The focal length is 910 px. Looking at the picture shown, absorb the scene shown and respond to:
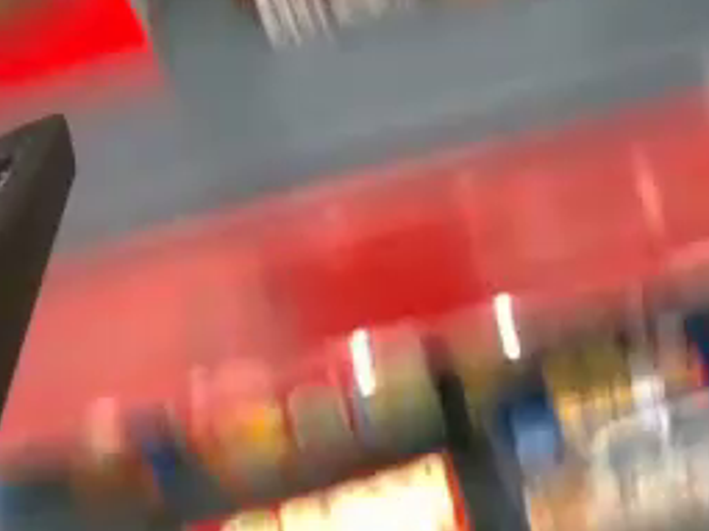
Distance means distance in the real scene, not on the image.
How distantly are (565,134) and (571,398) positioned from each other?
263 mm

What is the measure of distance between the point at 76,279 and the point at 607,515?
345mm

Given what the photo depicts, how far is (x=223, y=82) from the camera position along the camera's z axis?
232mm

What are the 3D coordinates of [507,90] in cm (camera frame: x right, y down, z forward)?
(3.6, -4.2, 21.4)

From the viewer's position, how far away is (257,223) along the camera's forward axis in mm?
210

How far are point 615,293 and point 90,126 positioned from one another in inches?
5.34

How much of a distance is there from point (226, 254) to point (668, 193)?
0.324ft

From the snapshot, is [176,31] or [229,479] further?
[229,479]

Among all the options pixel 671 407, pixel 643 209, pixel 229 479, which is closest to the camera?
pixel 643 209

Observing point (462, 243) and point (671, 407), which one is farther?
point (671, 407)

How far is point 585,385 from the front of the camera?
449mm

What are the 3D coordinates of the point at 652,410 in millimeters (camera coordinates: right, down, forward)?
(138, 66, 431)

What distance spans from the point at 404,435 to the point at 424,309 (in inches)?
15.28

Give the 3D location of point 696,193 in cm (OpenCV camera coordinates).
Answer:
(7.5, -1.6, 20.0)

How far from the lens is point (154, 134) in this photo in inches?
8.98

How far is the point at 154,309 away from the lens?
210mm

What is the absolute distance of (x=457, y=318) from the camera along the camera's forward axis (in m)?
0.21

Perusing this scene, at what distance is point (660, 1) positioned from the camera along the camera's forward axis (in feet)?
0.73

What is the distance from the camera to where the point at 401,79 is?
22.3 cm

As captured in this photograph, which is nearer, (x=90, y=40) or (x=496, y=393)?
(x=90, y=40)

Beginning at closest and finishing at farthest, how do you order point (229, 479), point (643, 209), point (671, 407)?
point (643, 209), point (671, 407), point (229, 479)

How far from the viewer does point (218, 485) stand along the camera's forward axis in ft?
1.94

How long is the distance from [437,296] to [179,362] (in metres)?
0.06
